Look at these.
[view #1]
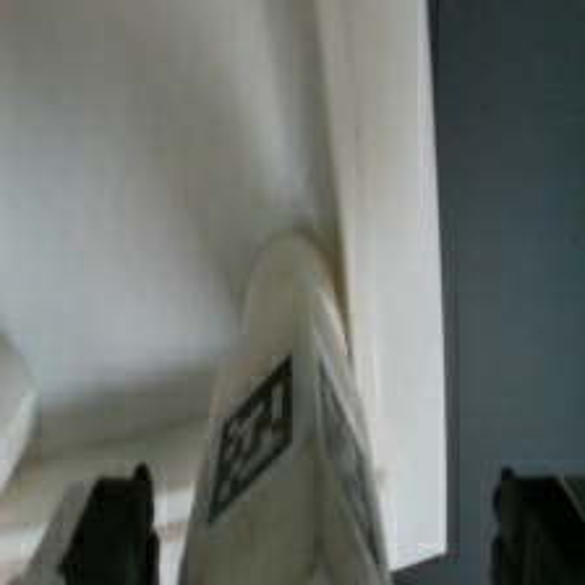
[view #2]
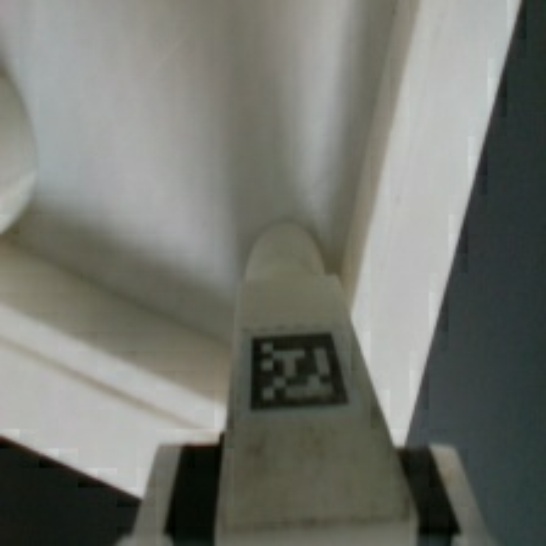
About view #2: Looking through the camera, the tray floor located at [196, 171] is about 6 inches away.
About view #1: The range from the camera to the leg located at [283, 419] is 3 inches.
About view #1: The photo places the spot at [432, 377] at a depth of 5 inches.
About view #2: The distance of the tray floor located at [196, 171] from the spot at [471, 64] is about 4 inches.
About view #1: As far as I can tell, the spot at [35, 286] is 6 inches from the camera.
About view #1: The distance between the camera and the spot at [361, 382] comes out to 5 inches.
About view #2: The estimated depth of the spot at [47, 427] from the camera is 5 inches.
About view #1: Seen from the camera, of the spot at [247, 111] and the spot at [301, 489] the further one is the spot at [247, 111].
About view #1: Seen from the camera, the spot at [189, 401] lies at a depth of 6 inches.
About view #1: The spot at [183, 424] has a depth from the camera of 6 inches.
